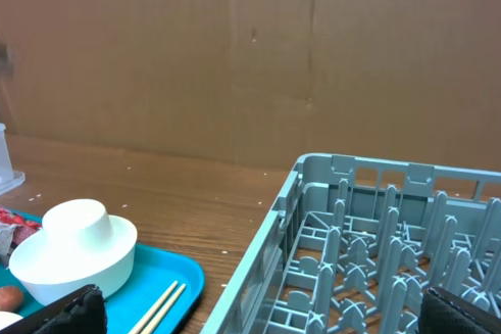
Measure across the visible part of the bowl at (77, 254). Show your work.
Actual size ≈ 9.4 cm
Edges: (43, 226), (116, 290)
Size in pixels = sqrt((116 - 43)^2 + (290 - 226)^2) = 97 px
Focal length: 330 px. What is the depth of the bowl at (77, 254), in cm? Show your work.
Distance from the camera = focal length * actual size / size in pixels = 330 * 9.4 / 97 = 32.0 cm
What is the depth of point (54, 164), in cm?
66.8
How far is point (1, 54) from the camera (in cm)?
32.0
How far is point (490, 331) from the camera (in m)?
0.068
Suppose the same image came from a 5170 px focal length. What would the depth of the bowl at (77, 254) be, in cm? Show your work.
Distance from the camera = focal length * actual size / size in pixels = 5170 * 9.4 / 97 = 501.0 cm
